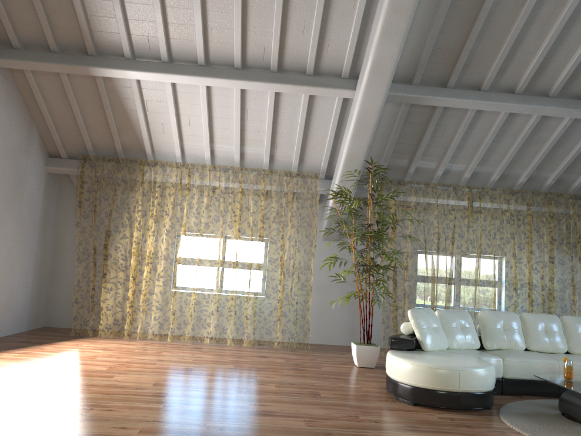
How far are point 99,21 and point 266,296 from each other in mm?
9598

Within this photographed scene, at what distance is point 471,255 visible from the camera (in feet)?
41.6

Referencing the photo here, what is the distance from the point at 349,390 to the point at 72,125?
16.9ft

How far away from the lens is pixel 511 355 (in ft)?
17.4

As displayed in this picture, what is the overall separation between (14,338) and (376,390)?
15.4ft

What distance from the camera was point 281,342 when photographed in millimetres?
13428

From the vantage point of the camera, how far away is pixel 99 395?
4.02 metres

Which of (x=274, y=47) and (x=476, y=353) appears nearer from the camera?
(x=476, y=353)

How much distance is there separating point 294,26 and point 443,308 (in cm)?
854

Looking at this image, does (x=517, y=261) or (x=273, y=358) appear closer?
(x=273, y=358)

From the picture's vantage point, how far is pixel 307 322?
1333cm

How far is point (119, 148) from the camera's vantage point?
295 inches

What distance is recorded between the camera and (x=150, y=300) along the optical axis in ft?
51.0

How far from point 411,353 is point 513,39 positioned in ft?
11.7

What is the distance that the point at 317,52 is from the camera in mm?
6024

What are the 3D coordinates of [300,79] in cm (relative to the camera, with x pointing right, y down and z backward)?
(11, -164, -618)

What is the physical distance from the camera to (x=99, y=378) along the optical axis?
463 centimetres

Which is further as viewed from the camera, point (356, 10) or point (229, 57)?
point (229, 57)

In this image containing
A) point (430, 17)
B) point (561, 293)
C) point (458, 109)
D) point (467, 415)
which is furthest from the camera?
point (561, 293)

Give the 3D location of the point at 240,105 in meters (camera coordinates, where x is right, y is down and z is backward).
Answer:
(-0.65, -1.44, -6.69)

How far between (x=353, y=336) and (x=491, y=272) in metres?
5.70

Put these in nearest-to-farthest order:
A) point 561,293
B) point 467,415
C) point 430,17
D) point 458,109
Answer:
point 467,415 < point 430,17 < point 458,109 < point 561,293

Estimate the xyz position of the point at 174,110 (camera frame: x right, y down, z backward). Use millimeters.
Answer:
(-1509, -1405, -6807)
